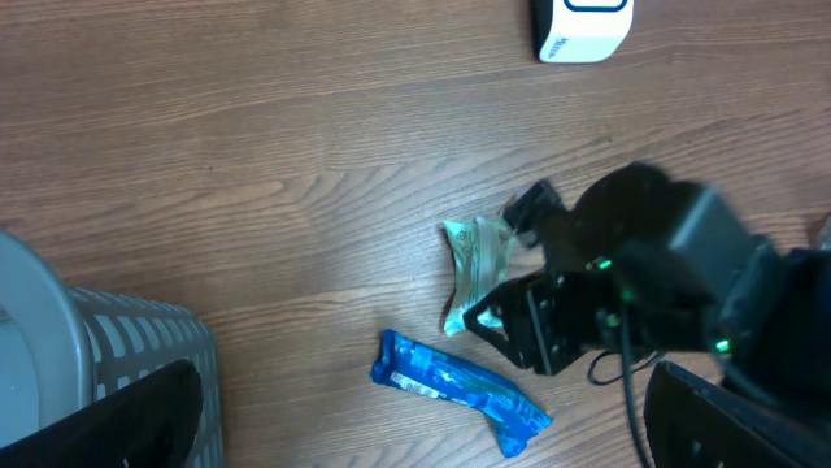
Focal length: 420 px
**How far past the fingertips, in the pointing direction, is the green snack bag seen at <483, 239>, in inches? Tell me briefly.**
Roughly 12.6 inches.

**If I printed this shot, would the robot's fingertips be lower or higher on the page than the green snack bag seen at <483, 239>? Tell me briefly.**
In the shot, the robot's fingertips appear lower than the green snack bag seen at <483, 239>.

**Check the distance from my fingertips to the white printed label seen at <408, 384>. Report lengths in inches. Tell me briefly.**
I estimate 12.8 inches.

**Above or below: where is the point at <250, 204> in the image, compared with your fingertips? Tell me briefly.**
In the image, the point at <250, 204> is above the fingertips.

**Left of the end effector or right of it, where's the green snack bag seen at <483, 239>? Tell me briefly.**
It's right for the green snack bag seen at <483, 239>.

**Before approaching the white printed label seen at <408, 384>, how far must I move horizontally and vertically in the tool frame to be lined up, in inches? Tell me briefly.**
Move 0.3 inches left and 9.1 inches down.

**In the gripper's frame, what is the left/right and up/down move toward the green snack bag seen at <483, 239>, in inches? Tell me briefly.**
Move the gripper 2.7 inches right and 4.9 inches down.

